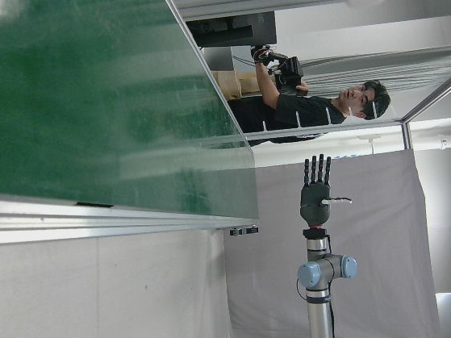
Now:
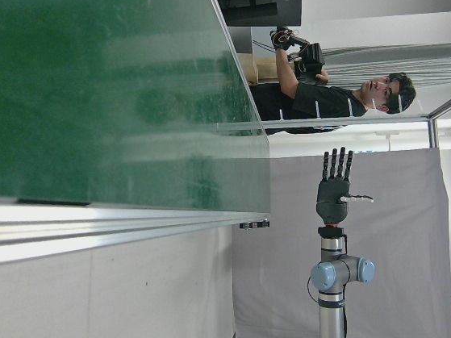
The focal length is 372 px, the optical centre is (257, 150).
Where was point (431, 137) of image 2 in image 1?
[405, 139]
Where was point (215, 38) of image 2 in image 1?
[195, 71]
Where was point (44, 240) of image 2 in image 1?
[93, 225]
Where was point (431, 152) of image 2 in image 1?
[405, 154]
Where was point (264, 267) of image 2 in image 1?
[256, 272]
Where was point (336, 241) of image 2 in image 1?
[320, 242]
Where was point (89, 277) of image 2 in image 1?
[97, 280]
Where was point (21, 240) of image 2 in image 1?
[82, 224]
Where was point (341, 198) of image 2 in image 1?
[323, 201]
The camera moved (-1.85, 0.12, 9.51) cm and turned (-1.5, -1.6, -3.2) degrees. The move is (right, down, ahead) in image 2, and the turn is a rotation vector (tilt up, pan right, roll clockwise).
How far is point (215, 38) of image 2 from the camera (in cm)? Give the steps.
Same point in image 1: (195, 71)
Lens distortion: small
Corrected for the turn = (195, 71) rotated by (1.5, 1.6, 3.2) degrees = (210, 58)
Disparity in y = 58 - 38 = 20 px
Pixels from centre = 58 - 150 = -92 px
Depth = (focal length · move down - pixels from centre · move ahead) / disparity = (372 · 0.12 - (-92) · 9.51) / 20 = (44.64 - (-874.92)) / 20 = 919.56 / 20 = 46.0 cm
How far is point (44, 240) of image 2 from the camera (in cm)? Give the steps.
Same point in image 1: (93, 225)
Lens distortion: small
Corrected for the turn = (93, 225) rotated by (1.5, 1.6, 3.2) degrees = (102, 205)
Disparity in x = 102 - 44 = 58 px
Pixels from centre = 102 - 257 = -155 px
Depth = (focal length · move right - pixels from centre · move ahead) / disparity = (372 · (-1.85) - (-155) · 9.51) / 58 = (-688.2 - (-1474.05)) / 58 = 785.85 / 58 = 13.5 cm
